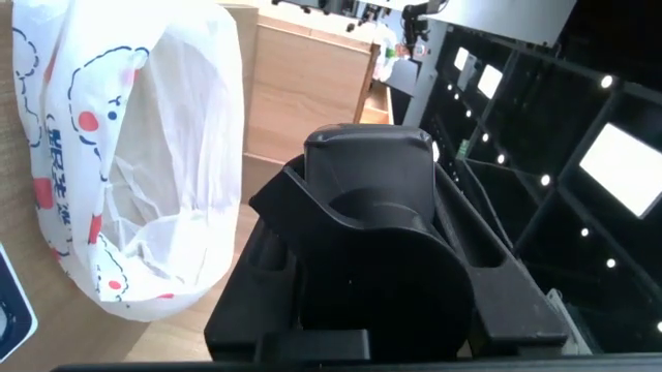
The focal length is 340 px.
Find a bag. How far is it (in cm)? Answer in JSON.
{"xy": [134, 164], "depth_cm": 40.8}
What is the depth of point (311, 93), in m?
0.769
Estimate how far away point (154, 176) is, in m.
0.440
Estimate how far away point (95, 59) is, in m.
0.231
